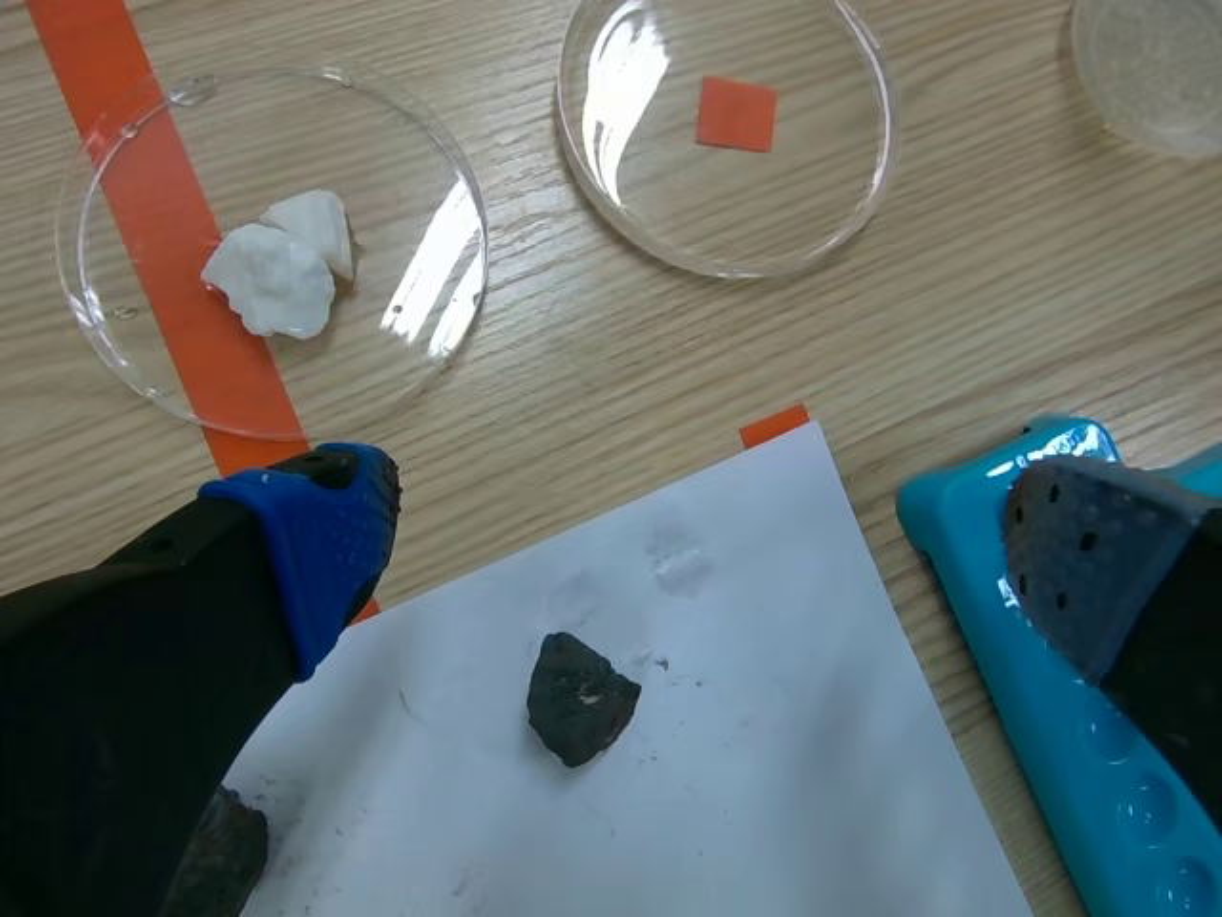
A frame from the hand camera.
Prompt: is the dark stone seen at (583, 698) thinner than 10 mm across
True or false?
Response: false

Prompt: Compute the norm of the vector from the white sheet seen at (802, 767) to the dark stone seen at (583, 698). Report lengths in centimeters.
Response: The distance is about 6 cm.

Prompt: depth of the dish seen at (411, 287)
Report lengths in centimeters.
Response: It's 18 cm away.

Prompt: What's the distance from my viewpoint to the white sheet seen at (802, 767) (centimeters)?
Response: The camera is 18 cm from the white sheet seen at (802, 767).

